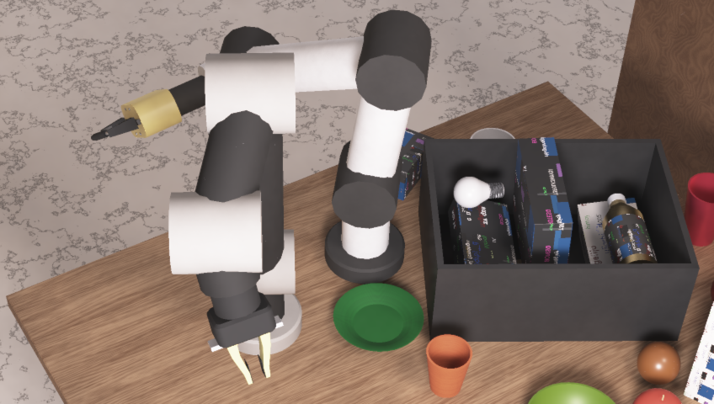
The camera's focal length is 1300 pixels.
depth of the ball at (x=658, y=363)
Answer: approx. 199 cm
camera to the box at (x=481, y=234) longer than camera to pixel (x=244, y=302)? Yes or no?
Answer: yes
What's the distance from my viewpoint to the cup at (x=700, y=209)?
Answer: approx. 219 cm
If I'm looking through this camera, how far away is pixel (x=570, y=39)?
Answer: approx. 412 cm
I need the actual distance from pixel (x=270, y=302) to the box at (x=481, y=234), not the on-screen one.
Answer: approx. 36 cm
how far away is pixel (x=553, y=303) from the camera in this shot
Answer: approx. 203 cm
